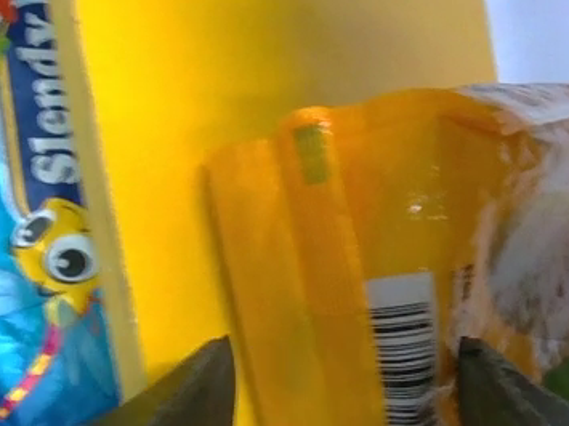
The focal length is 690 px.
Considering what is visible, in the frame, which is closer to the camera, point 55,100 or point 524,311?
point 524,311

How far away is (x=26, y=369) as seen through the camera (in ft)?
0.787

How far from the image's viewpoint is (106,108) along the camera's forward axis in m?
0.172

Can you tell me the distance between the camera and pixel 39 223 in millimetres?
257

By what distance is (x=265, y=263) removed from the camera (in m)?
0.166

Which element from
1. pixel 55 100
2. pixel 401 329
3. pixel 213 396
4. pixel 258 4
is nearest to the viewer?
pixel 213 396

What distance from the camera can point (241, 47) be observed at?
204 mm

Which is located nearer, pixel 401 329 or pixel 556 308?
pixel 401 329

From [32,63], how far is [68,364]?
0.362ft

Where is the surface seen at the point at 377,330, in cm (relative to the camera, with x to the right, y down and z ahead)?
(2.0, 2.5, 14.6)

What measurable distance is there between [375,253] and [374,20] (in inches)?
5.13

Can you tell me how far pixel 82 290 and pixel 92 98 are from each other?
0.105 meters

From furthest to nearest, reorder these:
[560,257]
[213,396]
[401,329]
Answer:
[560,257], [401,329], [213,396]

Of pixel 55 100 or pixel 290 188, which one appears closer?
pixel 290 188

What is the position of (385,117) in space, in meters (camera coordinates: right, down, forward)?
(0.022, -0.020, 0.146)

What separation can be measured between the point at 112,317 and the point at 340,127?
0.073m

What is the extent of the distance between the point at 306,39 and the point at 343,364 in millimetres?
113

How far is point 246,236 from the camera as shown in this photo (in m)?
0.169

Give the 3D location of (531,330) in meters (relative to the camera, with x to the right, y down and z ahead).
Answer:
(0.059, 0.028, 0.159)

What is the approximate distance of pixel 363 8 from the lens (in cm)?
24.7

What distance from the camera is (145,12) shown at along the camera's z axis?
0.184m

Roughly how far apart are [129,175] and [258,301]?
0.044 metres

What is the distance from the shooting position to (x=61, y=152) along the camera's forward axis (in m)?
0.265
